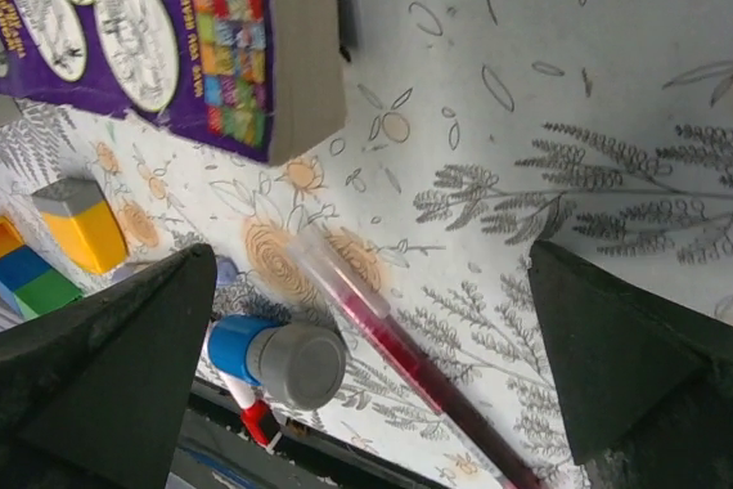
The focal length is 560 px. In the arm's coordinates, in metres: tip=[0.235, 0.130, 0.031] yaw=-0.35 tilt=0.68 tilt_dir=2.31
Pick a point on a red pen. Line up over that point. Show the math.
Red pen: pixel (367, 309)
Where the gripper would land: (425, 205)
Offset right in the image ~ -0.018 m
Offset up in the image ~ -0.049 m
Image right, in the arm's axes = (cos(yaw), sin(yaw)) = (cos(-0.35), sin(-0.35)) = (0.939, -0.343)
Image up, in the arm's axes = (-sin(yaw), cos(yaw)) = (0.343, 0.939)
Move = offset right * image right + offset up * image up = -0.018 * (0.939, -0.343) + (-0.049) * (0.343, 0.939) = (-0.034, -0.040) m
Goal = tip + move = (0.235, 0.130) + (-0.034, -0.040) = (0.201, 0.090) m
Length of the move = sqrt((-0.034)**2 + (-0.040)**2) = 0.052 m
Lined up already (within 0.02 m)? 0.052 >= 0.02, so no
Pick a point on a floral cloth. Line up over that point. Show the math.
Floral cloth: pixel (628, 32)
Where the gripper would land: (425, 205)
Offset right in the image ~ 0.046 m
Offset up in the image ~ 0.061 m
Image right, in the arm's axes = (cos(yaw), sin(yaw)) = (cos(-0.35), sin(-0.35)) = (0.939, -0.343)
Image up, in the arm's axes = (-sin(yaw), cos(yaw)) = (0.343, 0.939)
Move = offset right * image right + offset up * image up = 0.046 * (0.939, -0.343) + 0.061 * (0.343, 0.939) = (0.064, 0.042) m
Goal = tip + move = (0.235, 0.130) + (0.064, 0.042) = (0.299, 0.172) m
Length of the move = sqrt(0.064**2 + 0.042**2) = 0.077 m
Lined up already (within 0.02 m)? 0.077 >= 0.02, so no
